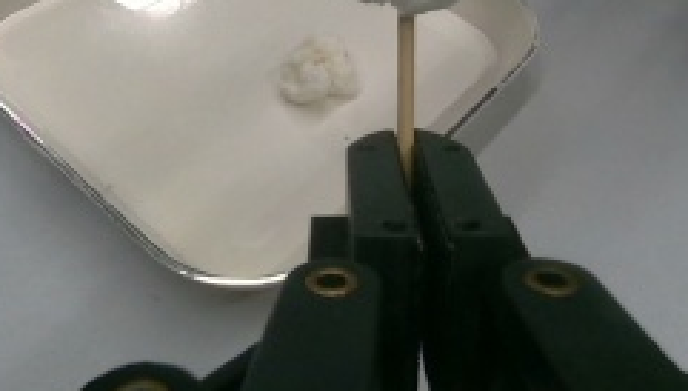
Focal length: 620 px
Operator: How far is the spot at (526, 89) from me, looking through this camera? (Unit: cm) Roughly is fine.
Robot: 21 centimetres
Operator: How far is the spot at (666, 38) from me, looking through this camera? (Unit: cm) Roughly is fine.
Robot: 24 centimetres
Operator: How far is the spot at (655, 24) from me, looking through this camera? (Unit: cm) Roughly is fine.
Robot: 24 centimetres
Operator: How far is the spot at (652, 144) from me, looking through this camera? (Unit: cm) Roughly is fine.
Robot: 20 centimetres
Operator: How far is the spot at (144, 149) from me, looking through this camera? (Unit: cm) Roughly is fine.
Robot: 18 centimetres
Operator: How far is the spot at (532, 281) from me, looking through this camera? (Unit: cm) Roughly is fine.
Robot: 7 centimetres
